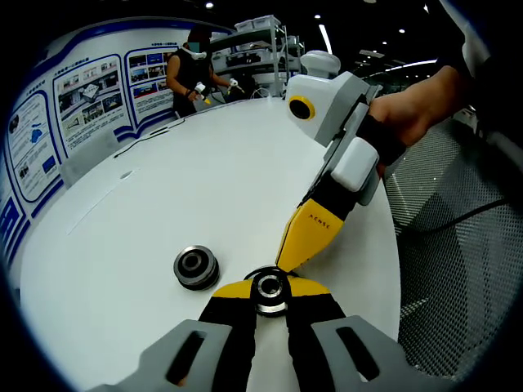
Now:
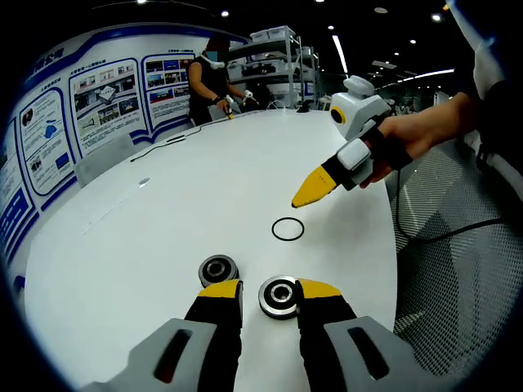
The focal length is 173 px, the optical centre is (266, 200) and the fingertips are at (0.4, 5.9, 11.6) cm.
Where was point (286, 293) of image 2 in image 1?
[274, 289]
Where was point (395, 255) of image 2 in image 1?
[396, 244]
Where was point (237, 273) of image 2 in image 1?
[216, 267]
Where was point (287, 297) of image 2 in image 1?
[275, 294]
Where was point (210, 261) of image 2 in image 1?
[186, 253]
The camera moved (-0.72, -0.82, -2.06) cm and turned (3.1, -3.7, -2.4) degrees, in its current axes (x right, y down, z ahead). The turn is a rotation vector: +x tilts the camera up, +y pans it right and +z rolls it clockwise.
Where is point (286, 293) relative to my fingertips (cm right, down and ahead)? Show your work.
Match in image 1: (274, 289)
Lens distortion: too large to triangulate
Depth ≈ 13.9 cm
Right of the camera ≈ 1.7 cm
Down from the camera ≈ 8.3 cm
From the fingertips = (right, down, depth) − fingertips = (1.7, 8.3, 13.9) − (0.4, 5.9, 11.6) = (1.3, 2.4, 2.3) cm
Between the fingers? no
